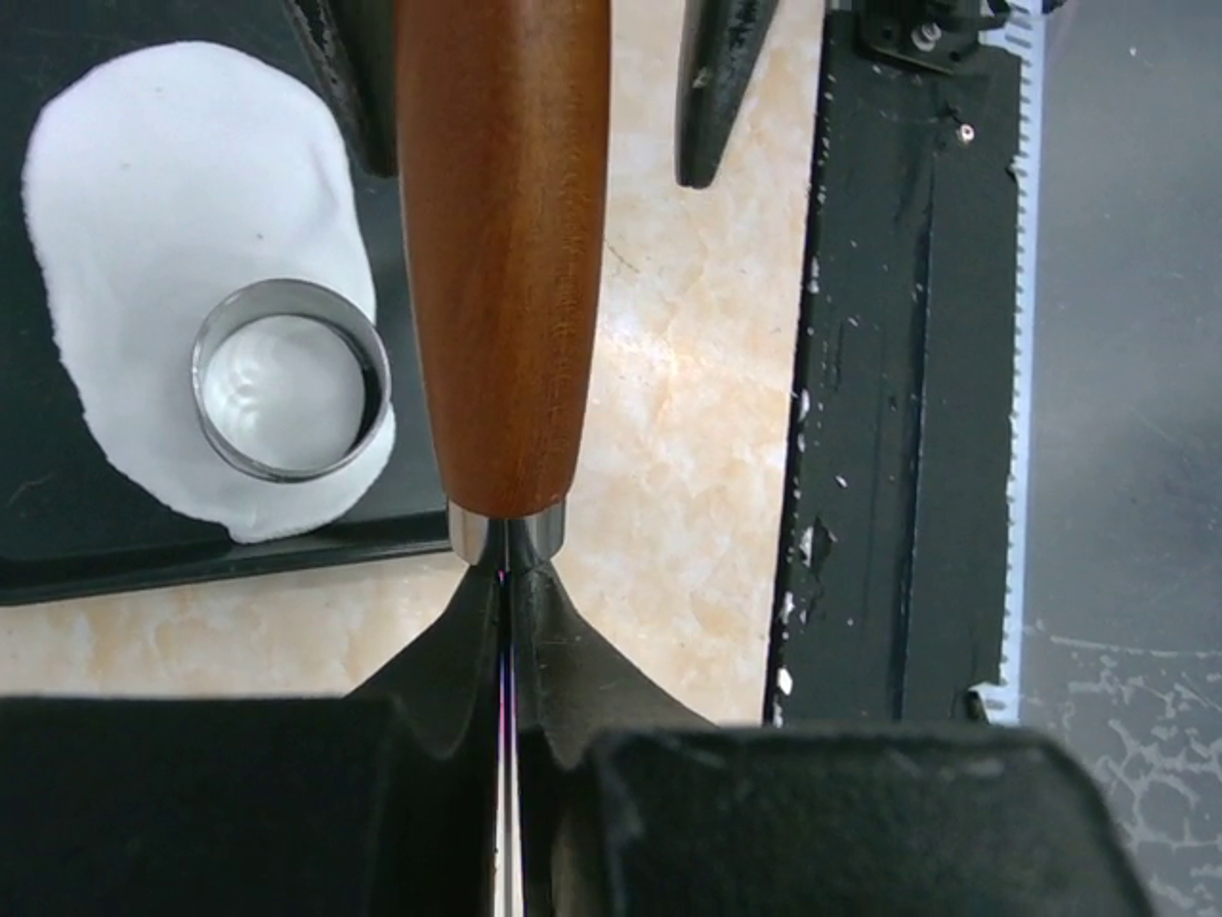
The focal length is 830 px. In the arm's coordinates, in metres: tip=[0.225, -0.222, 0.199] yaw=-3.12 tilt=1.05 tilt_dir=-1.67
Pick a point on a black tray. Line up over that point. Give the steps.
Black tray: pixel (20, 524)
Going straight down, the gripper lands at: (513, 565)
Error right in the image ≈ -0.146 m
Error up in the image ≈ 0.019 m
Image right, in the arm's axes = (cos(yaw), sin(yaw)) = (cos(-3.12), sin(-3.12)) = (-1.000, -0.022)
Image up, in the arm's axes = (-sin(yaw), cos(yaw)) = (0.022, -1.000)
Move = error right × image right + error up × image up = -0.146 × (-1.000, -0.022) + 0.019 × (0.022, -1.000) = (0.146, -0.016) m
Goal = tip + move = (0.225, -0.222) + (0.146, -0.016) = (0.371, -0.238) m
Length of the move = √(0.146² + (-0.016)²) = 0.147 m
Lined up already (within 0.02 m)? 0.147 ≥ 0.02, so no
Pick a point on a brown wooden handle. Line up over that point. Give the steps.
Brown wooden handle: pixel (503, 77)
Going straight down, the gripper lands at: (513, 565)
Error right in the image ≈ -0.015 m
Error up in the image ≈ 0.050 m
Image right, in the arm's axes = (cos(yaw), sin(yaw)) = (cos(-3.12), sin(-3.12)) = (-1.000, -0.022)
Image up, in the arm's axes = (-sin(yaw), cos(yaw)) = (0.022, -1.000)
Move = error right × image right + error up × image up = -0.015 × (-1.000, -0.022) + 0.050 × (0.022, -1.000) = (0.016, -0.050) m
Goal = tip + move = (0.225, -0.222) + (0.016, -0.050) = (0.241, -0.272) m
Length of the move = √(0.016² + (-0.050)²) = 0.052 m
Lined up already (within 0.02 m)? 0.052 ≥ 0.02, so no
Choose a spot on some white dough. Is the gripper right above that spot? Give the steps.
White dough: pixel (188, 195)
Going straight down, the gripper lands at: (513, 565)
Error right in the image ≈ -0.094 m
Error up in the image ≈ 0.146 m
Image right, in the arm's axes = (cos(yaw), sin(yaw)) = (cos(-3.12), sin(-3.12)) = (-1.000, -0.022)
Image up, in the arm's axes = (-sin(yaw), cos(yaw)) = (0.022, -1.000)
Move = error right × image right + error up × image up = -0.094 × (-1.000, -0.022) + 0.146 × (0.022, -1.000) = (0.097, -0.144) m
Goal = tip + move = (0.225, -0.222) + (0.097, -0.144) = (0.322, -0.366) m
Length of the move = √(0.097² + (-0.144)²) = 0.174 m
Lined up (within 0.02 m)? 0.174 ≥ 0.02, so no
